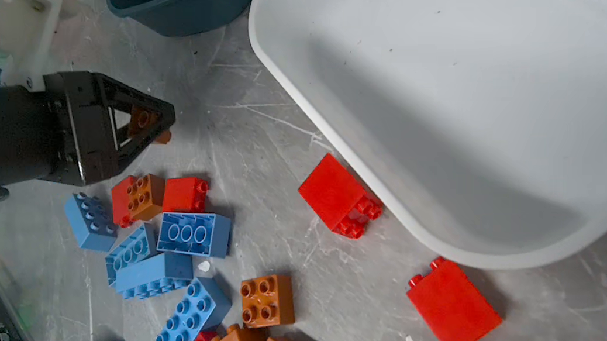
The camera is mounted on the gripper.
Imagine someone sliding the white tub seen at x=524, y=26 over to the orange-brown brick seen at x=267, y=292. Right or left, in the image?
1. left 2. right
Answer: 1.
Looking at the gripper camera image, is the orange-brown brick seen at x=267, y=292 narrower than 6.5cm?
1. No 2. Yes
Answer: 2.
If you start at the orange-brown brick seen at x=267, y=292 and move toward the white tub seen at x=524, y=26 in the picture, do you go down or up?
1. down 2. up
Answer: 2.
